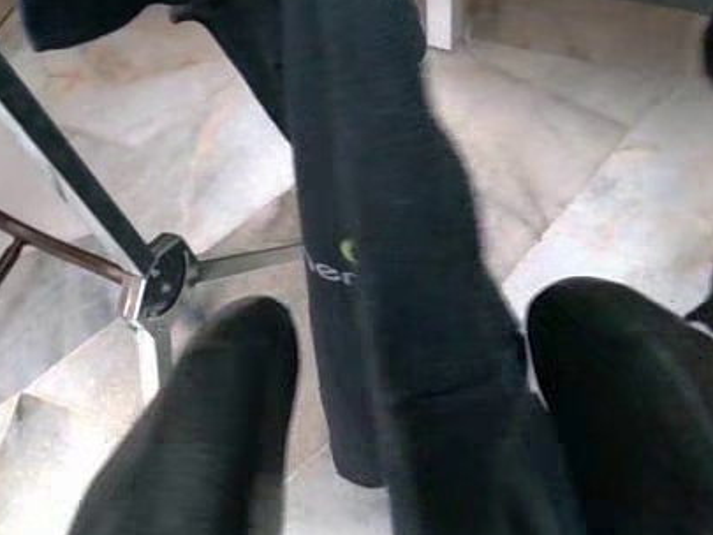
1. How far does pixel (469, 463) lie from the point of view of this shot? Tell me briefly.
8.8cm, roughly.
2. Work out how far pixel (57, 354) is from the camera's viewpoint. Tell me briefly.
Close to 86.9cm.
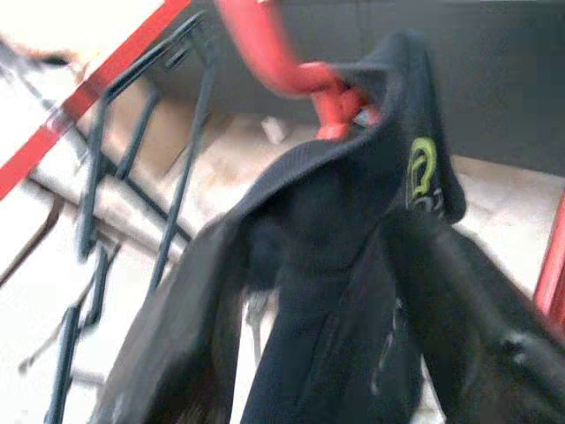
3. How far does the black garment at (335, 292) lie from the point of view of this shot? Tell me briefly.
10.9cm, roughly.
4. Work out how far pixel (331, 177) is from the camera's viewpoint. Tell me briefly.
Close to 9.4cm.
